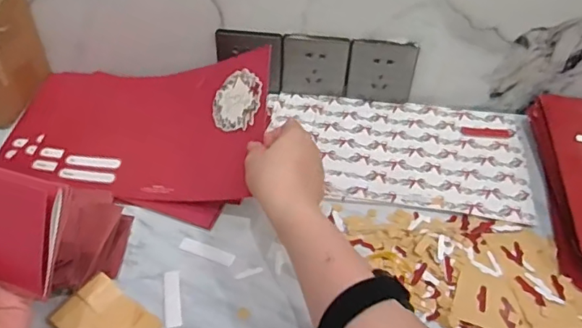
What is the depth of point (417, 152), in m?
0.644
